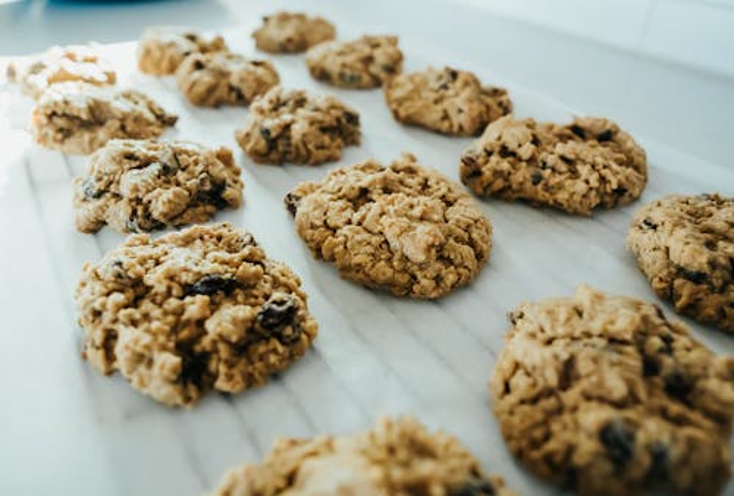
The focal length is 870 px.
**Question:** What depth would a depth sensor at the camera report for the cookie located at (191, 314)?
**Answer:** The camera is 24.0 centimeters from the cookie located at (191, 314).

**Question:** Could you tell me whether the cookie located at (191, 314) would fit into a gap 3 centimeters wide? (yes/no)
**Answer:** no

